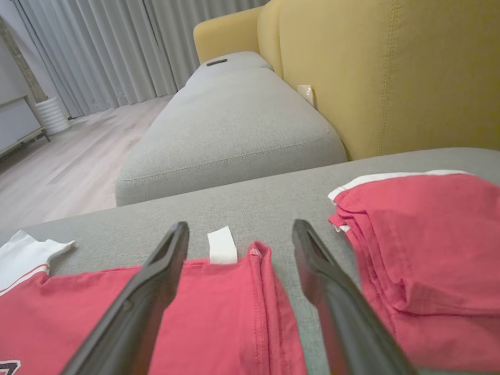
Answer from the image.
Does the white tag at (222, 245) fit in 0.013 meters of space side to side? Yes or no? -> no
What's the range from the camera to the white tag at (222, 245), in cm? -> 26.2 centimeters
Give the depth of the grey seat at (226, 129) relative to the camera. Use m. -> 0.630 meters
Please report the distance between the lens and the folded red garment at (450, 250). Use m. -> 0.169 meters
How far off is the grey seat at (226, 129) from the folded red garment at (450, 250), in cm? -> 53.9 centimeters
